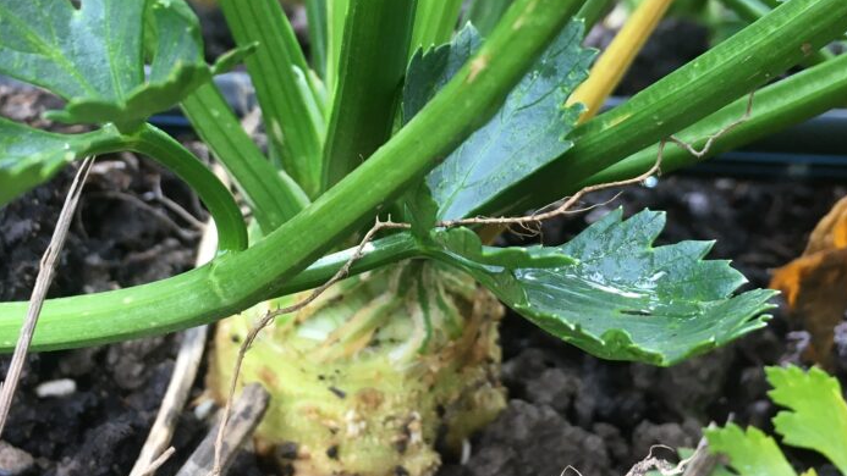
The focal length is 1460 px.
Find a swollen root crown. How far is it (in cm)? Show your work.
Pixel: (372, 376)
Opposite edges: (221, 399), (499, 347)
Size in the image = √((499 - 221)² + (399 - 347)²) = 283 px
Real size ≈ 6.6 cm
Distance from the camera = focal length · real size / size in the image = 1460 · 6.6 / 283 = 34.0 cm
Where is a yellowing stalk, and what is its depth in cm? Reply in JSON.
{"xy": [652, 7], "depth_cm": 37.5}
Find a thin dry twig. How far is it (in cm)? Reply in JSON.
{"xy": [158, 426], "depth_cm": 34.8}
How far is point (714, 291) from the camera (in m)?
0.277
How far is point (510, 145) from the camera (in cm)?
29.4
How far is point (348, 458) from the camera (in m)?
0.342
